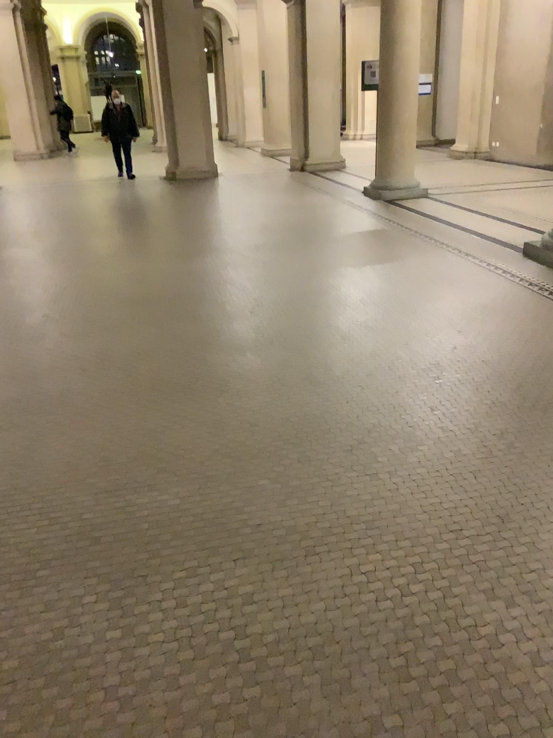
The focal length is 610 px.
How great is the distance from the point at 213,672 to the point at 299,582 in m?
0.40

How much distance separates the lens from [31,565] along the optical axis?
203cm

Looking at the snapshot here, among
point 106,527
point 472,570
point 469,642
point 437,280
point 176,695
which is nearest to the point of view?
point 176,695

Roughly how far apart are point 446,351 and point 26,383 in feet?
7.81

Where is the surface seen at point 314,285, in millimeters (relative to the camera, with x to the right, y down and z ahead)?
(300, -585, 4742)

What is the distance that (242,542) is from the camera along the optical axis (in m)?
2.09

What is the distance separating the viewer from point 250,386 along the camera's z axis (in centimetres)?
323

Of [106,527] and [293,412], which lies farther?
[293,412]

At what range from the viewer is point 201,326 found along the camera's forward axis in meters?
4.07

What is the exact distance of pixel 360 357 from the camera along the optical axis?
350 centimetres

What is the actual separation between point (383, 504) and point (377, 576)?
378 millimetres

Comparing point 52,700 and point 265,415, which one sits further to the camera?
point 265,415

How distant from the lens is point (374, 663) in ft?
5.32

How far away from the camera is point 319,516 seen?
2209 millimetres

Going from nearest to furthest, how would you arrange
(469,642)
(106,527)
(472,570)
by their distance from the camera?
(469,642), (472,570), (106,527)

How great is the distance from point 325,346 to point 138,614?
2160 millimetres

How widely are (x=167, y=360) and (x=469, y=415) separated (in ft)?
5.68

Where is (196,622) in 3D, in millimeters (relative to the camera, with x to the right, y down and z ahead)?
(-230, 759, 1775)

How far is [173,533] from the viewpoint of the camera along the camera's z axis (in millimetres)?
2150

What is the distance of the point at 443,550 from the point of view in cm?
201

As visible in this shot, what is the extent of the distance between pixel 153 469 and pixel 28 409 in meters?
0.95

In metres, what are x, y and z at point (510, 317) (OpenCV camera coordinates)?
(1.55, -0.29, 4.04)

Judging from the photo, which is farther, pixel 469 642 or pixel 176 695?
pixel 469 642
